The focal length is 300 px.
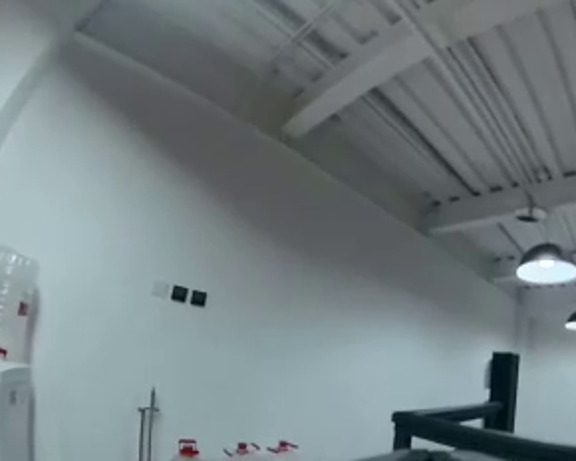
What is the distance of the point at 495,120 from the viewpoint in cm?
193.0

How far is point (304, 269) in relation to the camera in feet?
6.888

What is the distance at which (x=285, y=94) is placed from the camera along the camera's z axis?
7.539 ft

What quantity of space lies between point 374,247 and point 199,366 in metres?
1.562

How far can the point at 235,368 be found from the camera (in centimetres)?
173.0

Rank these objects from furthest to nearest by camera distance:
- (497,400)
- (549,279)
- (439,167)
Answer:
(439,167), (549,279), (497,400)

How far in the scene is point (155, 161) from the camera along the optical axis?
1.812m

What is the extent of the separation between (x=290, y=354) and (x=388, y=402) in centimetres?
99.8

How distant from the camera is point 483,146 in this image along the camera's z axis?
220.5 cm

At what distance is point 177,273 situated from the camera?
5.716 feet

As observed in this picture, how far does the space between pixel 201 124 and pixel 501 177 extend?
2.512m

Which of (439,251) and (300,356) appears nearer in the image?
(300,356)

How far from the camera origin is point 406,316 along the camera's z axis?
2.409 m

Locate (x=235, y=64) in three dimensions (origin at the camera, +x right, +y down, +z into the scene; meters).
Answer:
(-0.409, -1.119, 2.152)

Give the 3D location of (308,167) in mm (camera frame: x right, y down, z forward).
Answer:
(139, -455, 2304)

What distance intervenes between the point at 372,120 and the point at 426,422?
229.1 cm

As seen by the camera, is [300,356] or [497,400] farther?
[300,356]

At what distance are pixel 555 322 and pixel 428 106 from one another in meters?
3.733

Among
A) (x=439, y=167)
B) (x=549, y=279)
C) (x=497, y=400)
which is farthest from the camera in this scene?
(x=439, y=167)

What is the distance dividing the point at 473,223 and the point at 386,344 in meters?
1.496

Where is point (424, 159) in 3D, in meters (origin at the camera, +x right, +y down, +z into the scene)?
(1.176, -0.698, 2.607)

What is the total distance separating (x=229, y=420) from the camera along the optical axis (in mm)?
1614

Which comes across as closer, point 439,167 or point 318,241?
point 318,241
